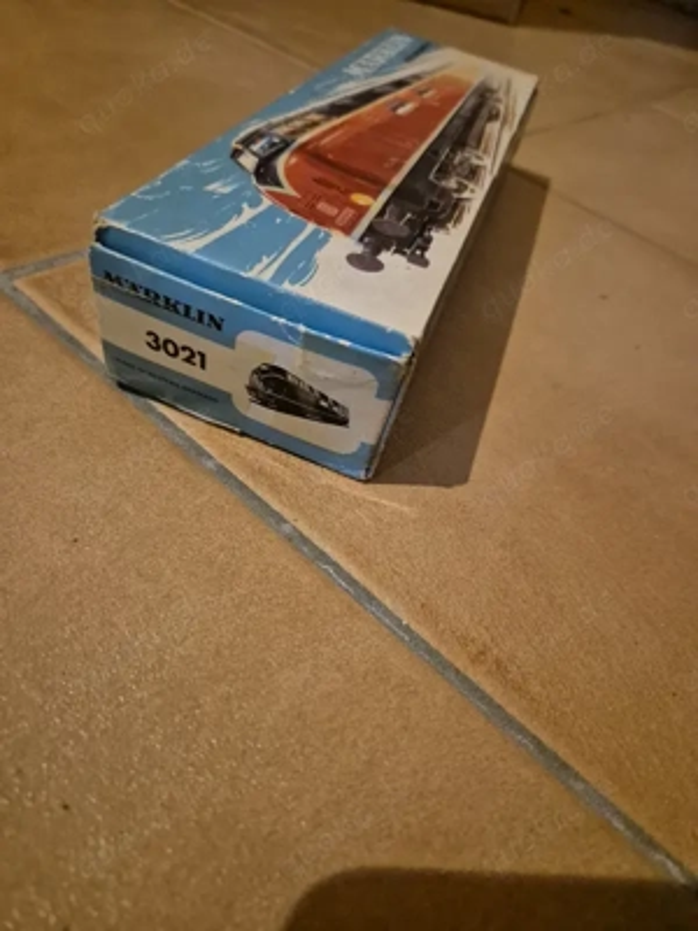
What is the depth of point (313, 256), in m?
0.212
